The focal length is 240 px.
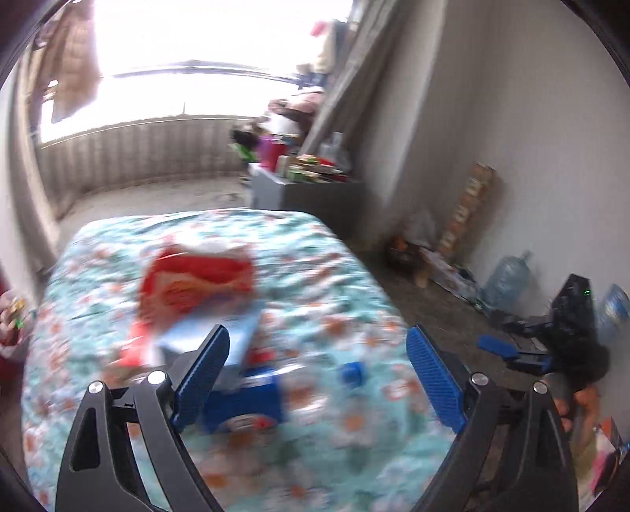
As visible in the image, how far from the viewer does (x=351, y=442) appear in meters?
0.206

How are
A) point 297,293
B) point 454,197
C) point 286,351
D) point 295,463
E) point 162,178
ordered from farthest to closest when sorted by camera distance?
point 162,178
point 454,197
point 297,293
point 286,351
point 295,463

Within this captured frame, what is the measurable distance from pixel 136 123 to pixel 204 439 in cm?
231.5

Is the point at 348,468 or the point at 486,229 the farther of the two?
the point at 486,229

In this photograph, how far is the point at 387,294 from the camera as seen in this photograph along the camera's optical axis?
1229 mm

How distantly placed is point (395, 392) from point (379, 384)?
0.080 feet

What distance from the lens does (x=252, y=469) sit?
0.531 ft

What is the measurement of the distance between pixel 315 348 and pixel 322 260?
0.176 metres

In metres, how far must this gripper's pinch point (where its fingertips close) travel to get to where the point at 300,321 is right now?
0.200

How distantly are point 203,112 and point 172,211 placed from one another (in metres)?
1.007

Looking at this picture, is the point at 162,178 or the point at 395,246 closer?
the point at 395,246

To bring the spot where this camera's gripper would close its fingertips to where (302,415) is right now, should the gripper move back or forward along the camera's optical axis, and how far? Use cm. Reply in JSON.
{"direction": "forward", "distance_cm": 9.3}

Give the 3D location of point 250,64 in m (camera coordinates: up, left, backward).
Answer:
(1.926, 0.623, -1.661)

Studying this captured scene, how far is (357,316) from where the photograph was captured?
350mm

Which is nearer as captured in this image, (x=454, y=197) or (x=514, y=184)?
(x=514, y=184)

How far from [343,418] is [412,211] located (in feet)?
5.138

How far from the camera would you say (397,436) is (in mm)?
219

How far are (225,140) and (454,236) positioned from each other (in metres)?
2.102

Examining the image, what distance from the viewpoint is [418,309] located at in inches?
46.63

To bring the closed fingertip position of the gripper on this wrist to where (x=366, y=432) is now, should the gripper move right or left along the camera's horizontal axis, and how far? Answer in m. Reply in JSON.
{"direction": "right", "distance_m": 0.057}

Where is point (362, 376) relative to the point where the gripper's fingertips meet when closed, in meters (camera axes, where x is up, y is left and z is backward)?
(-0.088, -0.052, -0.115)

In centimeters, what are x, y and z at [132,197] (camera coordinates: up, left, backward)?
(55.1, 149.2, -150.1)

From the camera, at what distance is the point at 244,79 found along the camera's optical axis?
1654 millimetres

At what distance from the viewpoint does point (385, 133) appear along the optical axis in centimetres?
127.7

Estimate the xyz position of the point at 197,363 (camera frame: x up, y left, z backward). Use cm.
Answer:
(-3.9, 4.7, -8.3)

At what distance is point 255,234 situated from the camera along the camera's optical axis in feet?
1.484

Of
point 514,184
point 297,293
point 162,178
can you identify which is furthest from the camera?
point 162,178
